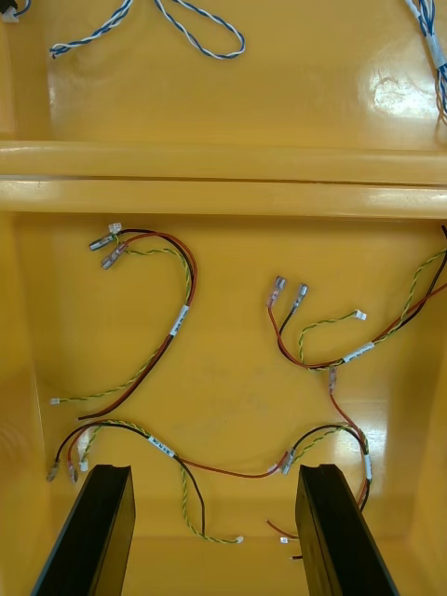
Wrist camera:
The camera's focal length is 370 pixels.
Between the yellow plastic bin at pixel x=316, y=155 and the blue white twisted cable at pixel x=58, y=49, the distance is 0.162 metres.
